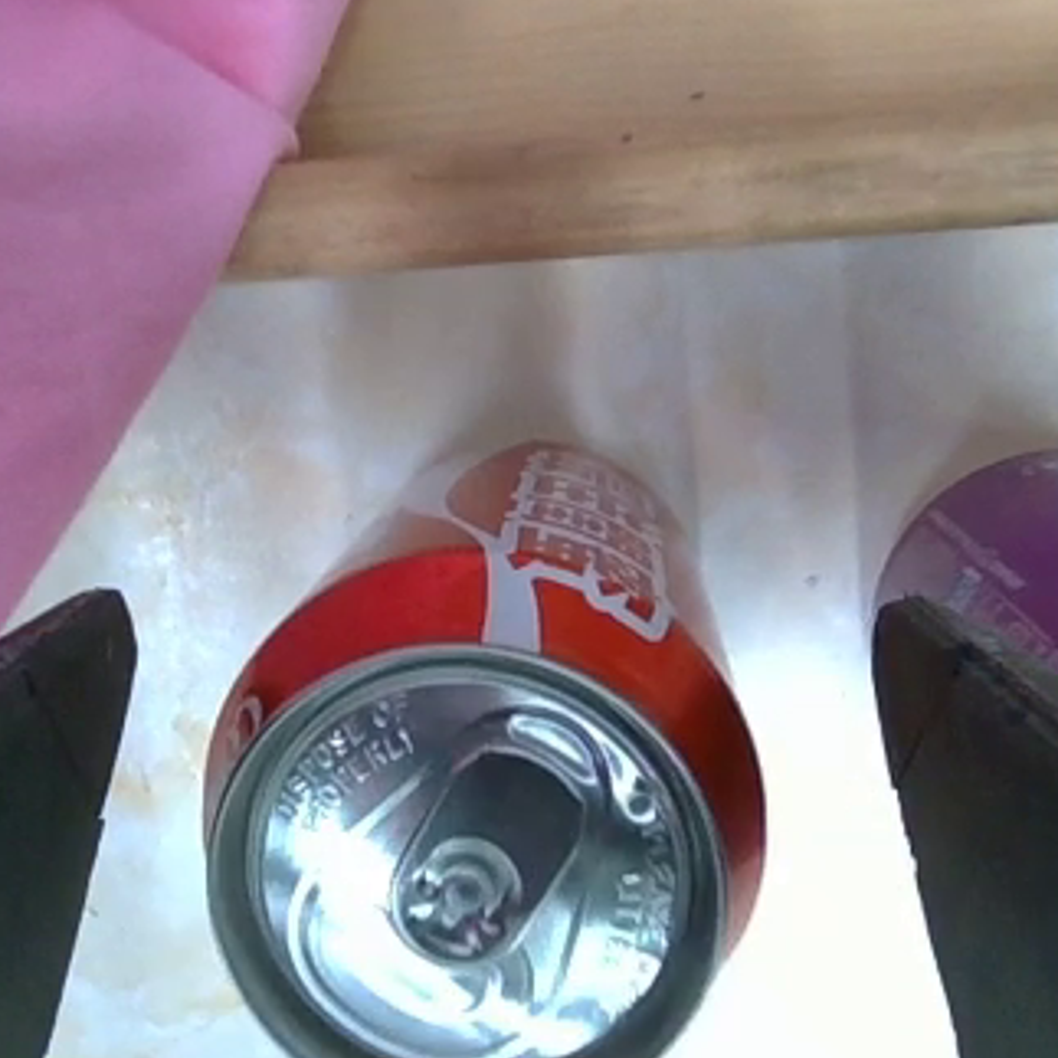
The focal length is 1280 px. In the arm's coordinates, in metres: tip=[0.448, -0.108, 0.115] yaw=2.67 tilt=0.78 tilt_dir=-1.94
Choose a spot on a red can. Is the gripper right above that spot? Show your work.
Red can: pixel (483, 810)
Spot straight below the gripper: (502, 631)
Gap right in the picture ≈ 0.000 m
Gap up in the picture ≈ -0.015 m
Picture right, in the arm's axes = (cos(yaw), sin(yaw)) = (cos(2.67), sin(2.67)) = (-0.891, 0.454)
Picture up, in the arm's axes = (-sin(yaw), cos(yaw)) = (-0.454, -0.891)
Move = gap right × picture right + gap up × picture up = 0.000 × (-0.891, 0.454) + (-0.015) × (-0.454, -0.891) = (0.007, 0.013) m
Goal = tip + move = (0.448, -0.108) + (0.007, 0.013) = (0.455, -0.095) m
Length of the move = √(0.007² + 0.013²) = 0.015 m
Lined up (within 0.02 m)? 0.015 < 0.02, so yes
